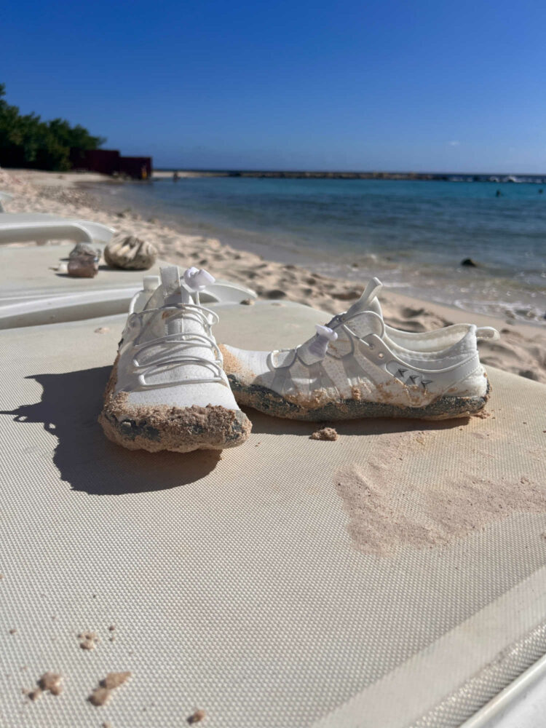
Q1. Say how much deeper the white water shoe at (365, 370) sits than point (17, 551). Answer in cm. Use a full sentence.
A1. The distance from the camera to the white water shoe at (365, 370) exceeds that to point (17, 551) by 17.4 cm.

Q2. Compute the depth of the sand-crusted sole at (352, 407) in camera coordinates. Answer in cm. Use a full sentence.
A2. From the lens, the sand-crusted sole at (352, 407) is about 70.0 cm away.

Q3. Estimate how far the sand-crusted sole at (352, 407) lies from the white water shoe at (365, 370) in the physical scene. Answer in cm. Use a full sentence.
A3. Between the white water shoe at (365, 370) and the sand-crusted sole at (352, 407), the distance is 3.7 cm.

